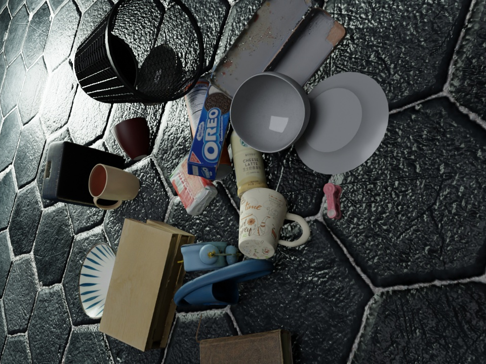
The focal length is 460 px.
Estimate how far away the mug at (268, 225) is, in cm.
77.1
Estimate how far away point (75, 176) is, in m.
1.13
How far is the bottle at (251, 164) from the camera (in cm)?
86.3
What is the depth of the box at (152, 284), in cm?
97.6
